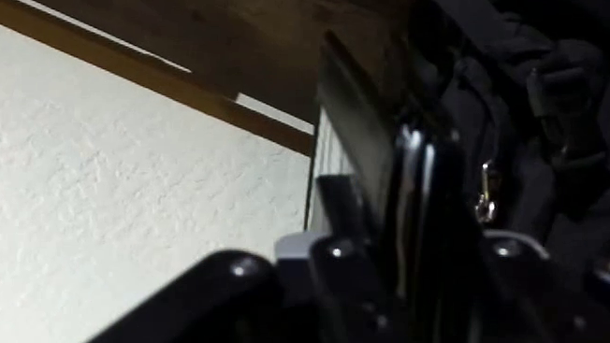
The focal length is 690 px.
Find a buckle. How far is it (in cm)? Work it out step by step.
Pixel: (559, 88)
Endpoints: (553, 71), (579, 168)
Size in the image = sqrt((579 - 553)^2 + (168 - 71)^2) = 100 px
True size ≈ 4.2 cm
Depth = focal length * true size / size in the image = 690 * 4.2 / 100 = 29.0 cm
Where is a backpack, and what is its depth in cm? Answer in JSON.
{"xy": [592, 58], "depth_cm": 30.3}
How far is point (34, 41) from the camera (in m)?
0.55
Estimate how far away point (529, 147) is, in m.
0.30
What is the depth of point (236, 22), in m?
0.53
